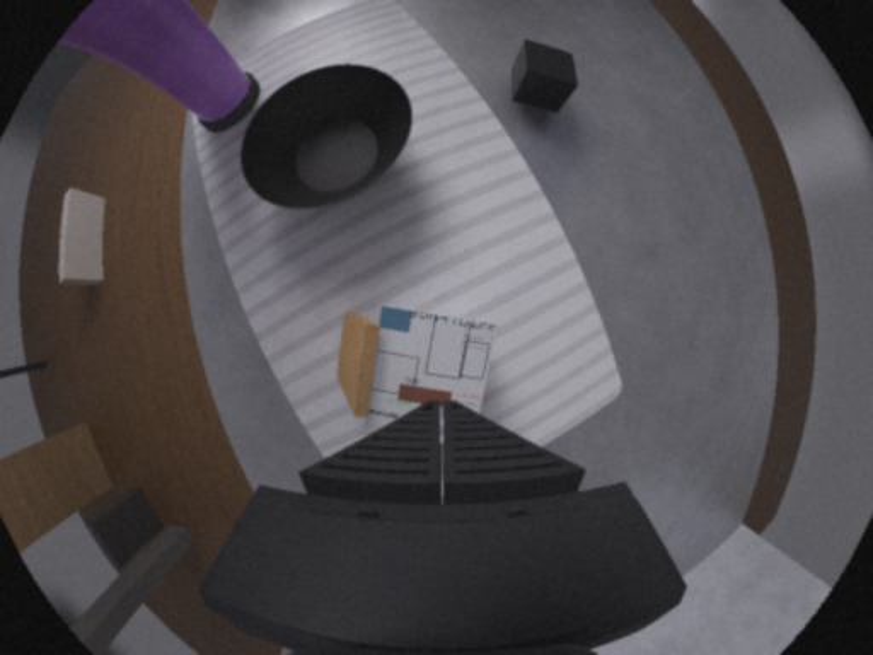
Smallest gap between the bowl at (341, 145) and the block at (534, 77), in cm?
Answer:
12.6
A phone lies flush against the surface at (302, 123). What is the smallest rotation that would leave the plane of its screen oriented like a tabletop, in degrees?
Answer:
52
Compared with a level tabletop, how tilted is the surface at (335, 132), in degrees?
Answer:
0
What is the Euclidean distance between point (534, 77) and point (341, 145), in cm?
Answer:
20.9
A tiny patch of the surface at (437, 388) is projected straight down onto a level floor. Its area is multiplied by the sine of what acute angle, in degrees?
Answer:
90
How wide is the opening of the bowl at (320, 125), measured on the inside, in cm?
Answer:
15.4
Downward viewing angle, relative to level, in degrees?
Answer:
84
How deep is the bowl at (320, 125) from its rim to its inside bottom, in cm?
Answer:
5.3
